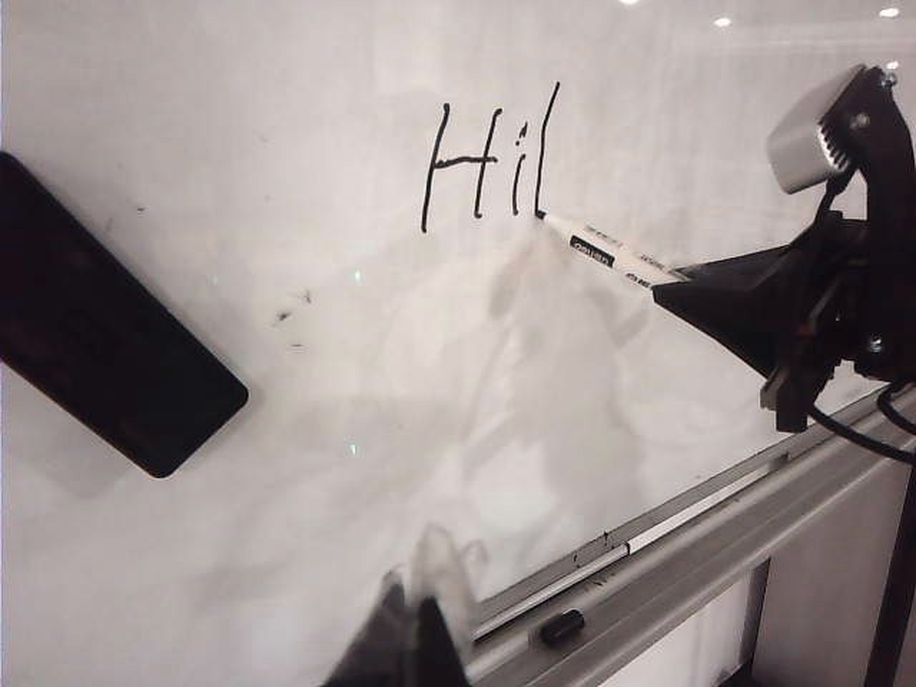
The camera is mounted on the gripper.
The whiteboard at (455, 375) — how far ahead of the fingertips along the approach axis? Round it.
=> About 0.25 metres along the axis.
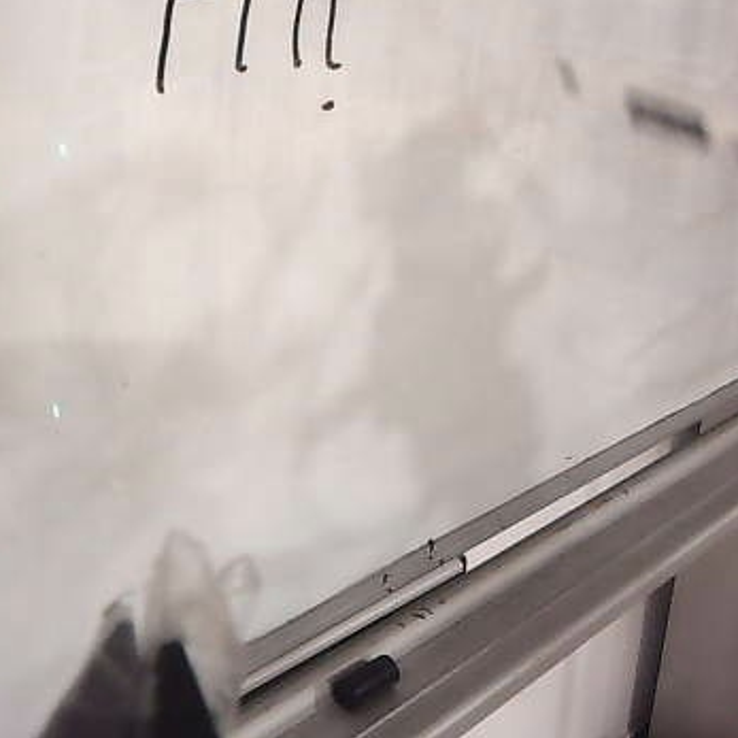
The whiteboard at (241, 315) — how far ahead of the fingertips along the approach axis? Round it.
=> About 0.26 metres along the axis.
